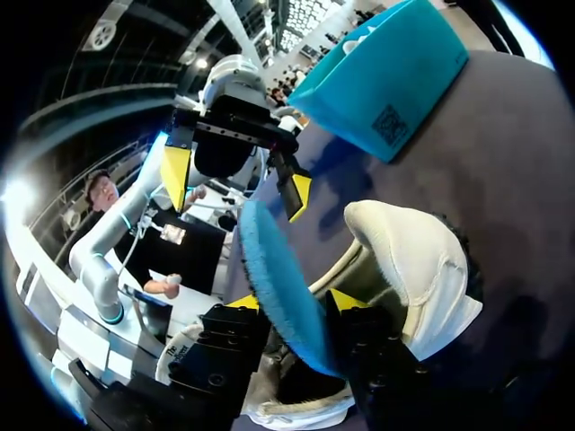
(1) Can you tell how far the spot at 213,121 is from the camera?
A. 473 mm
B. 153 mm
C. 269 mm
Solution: B. 153 mm
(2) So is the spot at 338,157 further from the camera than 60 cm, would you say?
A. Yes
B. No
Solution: B. No
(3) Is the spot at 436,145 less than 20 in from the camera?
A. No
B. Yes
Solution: B. Yes
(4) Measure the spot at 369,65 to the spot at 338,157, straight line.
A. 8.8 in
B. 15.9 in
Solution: A. 8.8 in
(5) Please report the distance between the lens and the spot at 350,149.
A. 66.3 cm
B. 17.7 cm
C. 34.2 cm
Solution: C. 34.2 cm
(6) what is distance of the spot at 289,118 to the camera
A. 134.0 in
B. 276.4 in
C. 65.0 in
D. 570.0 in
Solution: C. 65.0 in
